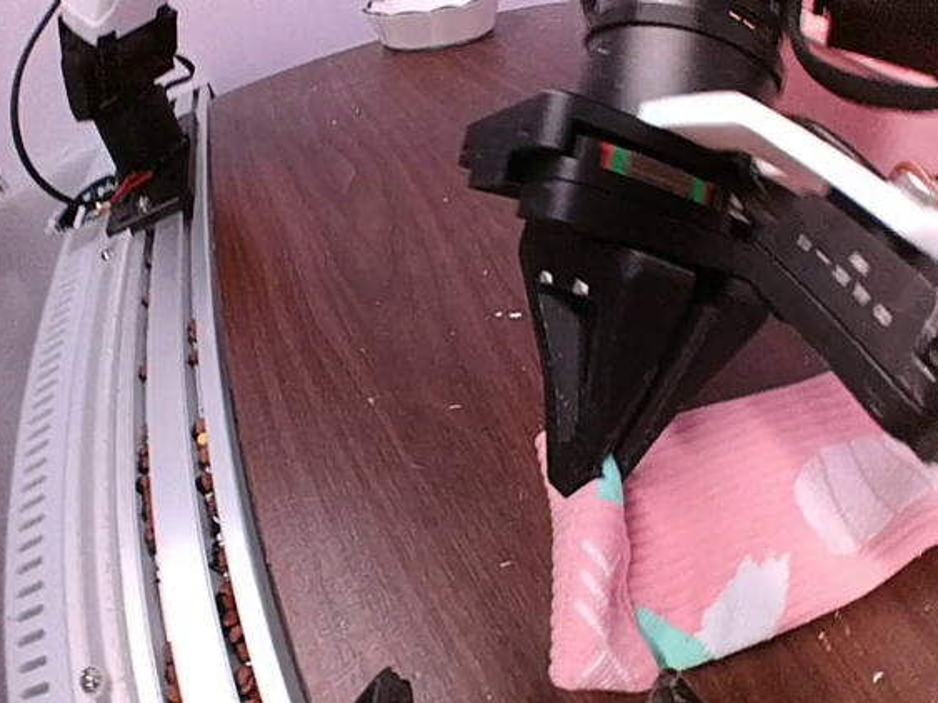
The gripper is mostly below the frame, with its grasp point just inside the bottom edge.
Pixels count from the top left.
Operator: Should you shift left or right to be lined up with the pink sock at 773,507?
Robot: From what I can see, right.
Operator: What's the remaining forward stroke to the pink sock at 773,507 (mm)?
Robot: I'd say 76 mm.
